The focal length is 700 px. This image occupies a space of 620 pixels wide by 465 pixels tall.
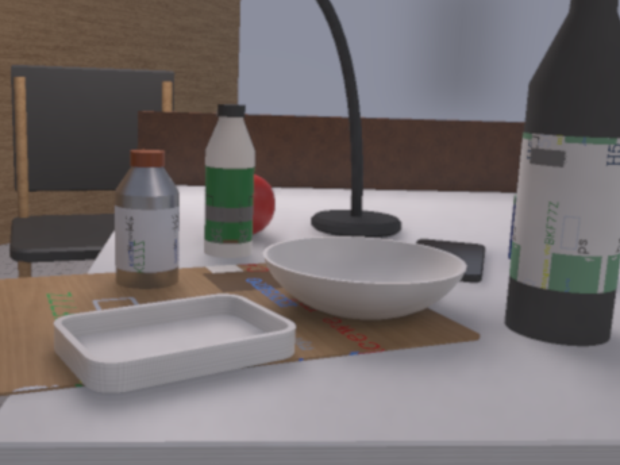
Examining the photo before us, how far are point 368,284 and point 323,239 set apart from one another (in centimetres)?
15.5

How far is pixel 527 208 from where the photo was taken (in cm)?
53.3

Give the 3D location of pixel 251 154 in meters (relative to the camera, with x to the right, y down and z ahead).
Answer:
(-0.062, -0.082, 0.736)

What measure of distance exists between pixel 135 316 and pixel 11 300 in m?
0.129

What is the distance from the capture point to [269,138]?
128.2 centimetres

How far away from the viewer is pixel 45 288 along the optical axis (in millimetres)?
589

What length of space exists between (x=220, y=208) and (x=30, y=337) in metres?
0.293

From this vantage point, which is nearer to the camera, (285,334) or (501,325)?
(285,334)

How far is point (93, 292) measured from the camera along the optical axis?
0.585 m

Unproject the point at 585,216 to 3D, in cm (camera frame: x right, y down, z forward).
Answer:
(19.1, -1.1, 51.0)

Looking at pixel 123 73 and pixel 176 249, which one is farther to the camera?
pixel 123 73

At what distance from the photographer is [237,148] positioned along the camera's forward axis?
723 millimetres

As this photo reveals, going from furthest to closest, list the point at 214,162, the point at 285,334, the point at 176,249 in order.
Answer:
1. the point at 214,162
2. the point at 176,249
3. the point at 285,334

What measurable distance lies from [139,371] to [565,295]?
1.009ft

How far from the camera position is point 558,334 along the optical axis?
528 millimetres

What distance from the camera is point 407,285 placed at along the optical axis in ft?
1.665

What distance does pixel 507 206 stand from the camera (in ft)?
3.943
